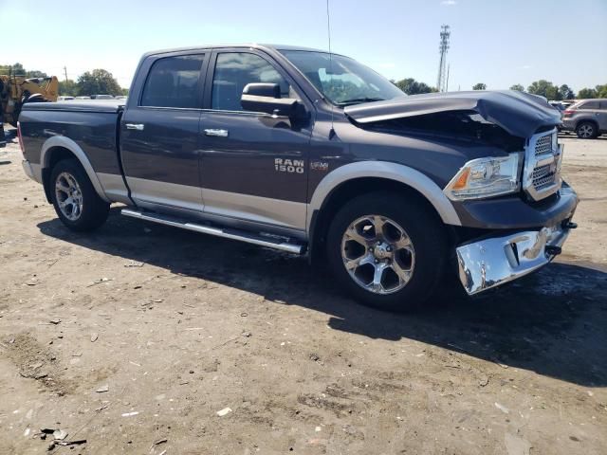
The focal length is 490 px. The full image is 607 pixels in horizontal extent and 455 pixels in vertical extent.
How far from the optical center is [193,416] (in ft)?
8.43

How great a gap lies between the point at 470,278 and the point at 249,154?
2027mm

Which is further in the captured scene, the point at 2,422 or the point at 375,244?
the point at 375,244

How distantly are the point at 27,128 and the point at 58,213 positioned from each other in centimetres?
111

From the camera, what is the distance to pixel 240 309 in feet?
12.7

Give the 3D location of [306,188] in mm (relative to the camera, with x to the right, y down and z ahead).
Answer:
(26, -310, 3877)

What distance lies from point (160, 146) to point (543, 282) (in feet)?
12.3

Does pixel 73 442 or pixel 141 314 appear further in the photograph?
pixel 141 314

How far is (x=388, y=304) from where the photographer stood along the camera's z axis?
145 inches

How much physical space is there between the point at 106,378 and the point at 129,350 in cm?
34

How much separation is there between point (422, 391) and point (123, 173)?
3.82m

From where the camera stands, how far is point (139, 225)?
21.1ft

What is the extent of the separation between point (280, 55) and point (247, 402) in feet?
9.21

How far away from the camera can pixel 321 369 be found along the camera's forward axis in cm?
301

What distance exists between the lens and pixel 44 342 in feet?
11.0

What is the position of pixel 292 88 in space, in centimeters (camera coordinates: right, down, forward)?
(-9, -113, 400)

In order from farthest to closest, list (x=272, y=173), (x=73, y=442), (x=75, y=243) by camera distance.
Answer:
(x=75, y=243) → (x=272, y=173) → (x=73, y=442)

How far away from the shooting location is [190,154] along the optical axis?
4.53 m

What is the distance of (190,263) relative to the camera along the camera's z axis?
4938 mm

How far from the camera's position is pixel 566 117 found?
64.5 feet

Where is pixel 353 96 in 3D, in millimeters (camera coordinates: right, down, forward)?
(426, -1123, 4215)

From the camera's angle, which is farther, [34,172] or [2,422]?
[34,172]

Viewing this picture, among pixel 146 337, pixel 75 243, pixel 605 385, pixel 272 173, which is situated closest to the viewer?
pixel 605 385
